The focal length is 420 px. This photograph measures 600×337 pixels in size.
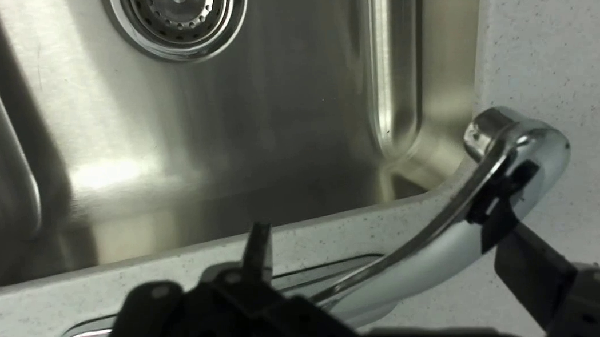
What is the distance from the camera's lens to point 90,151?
1.313ft

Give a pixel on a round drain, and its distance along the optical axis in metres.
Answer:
[178,9], 0.397 metres

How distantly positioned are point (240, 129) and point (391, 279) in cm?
29.3

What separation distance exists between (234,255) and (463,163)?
0.184 meters

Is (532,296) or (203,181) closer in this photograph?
(532,296)

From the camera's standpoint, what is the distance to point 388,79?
1.399 ft

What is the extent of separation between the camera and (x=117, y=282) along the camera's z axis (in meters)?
0.282

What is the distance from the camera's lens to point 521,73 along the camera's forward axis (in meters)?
0.295

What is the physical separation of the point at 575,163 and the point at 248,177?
0.292 metres

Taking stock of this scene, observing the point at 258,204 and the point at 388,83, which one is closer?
the point at 258,204

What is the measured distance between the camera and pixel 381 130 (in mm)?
441

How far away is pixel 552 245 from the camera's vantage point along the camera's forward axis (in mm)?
361

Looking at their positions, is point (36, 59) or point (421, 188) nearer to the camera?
point (421, 188)

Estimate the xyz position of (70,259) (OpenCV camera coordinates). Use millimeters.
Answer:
(-168, 67, 307)

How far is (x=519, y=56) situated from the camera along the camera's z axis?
0.290 meters

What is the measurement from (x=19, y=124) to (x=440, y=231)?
1.230ft

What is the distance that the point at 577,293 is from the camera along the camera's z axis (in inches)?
4.06

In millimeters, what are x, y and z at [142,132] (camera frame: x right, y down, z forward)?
(-153, -35, 407)
